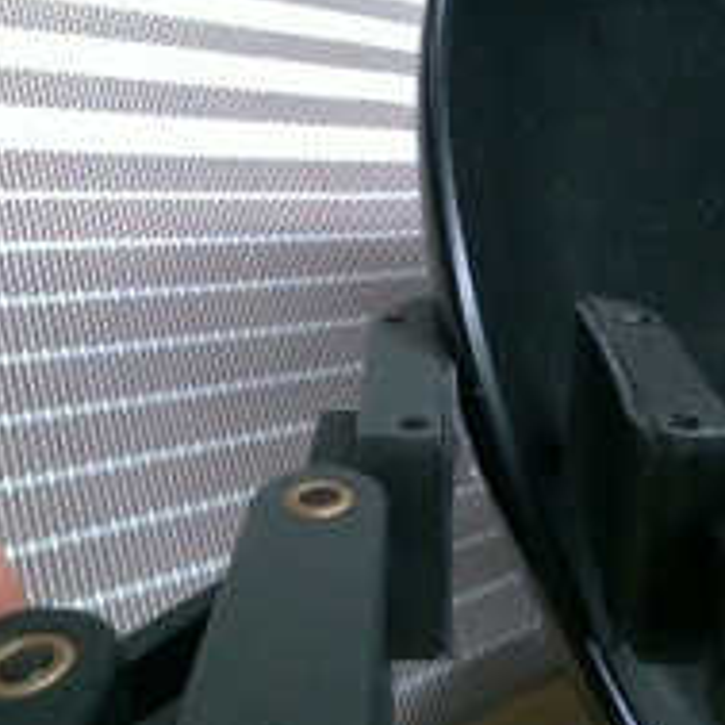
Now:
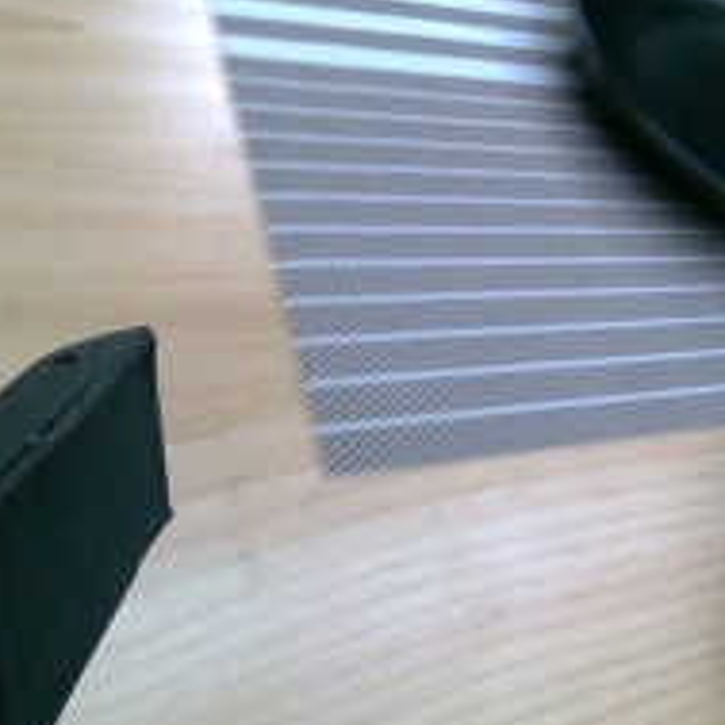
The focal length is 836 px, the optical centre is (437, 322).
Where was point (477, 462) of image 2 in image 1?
out of view
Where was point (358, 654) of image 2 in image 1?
out of view
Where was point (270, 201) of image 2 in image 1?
out of view
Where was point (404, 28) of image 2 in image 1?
out of view
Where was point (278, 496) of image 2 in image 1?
out of view
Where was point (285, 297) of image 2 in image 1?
out of view
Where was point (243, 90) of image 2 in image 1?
out of view
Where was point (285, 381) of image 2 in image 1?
out of view
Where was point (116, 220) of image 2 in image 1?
out of view
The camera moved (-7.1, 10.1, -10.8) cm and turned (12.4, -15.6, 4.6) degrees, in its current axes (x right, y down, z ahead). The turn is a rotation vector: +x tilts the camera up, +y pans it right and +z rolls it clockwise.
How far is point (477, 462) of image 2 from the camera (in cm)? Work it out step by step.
Match in image 1: out of view, so can't triangulate
Estimated depth ≈ 21.0 cm
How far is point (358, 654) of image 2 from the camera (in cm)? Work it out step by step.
Match in image 1: out of view, so can't triangulate
Estimated depth ≈ 17.2 cm
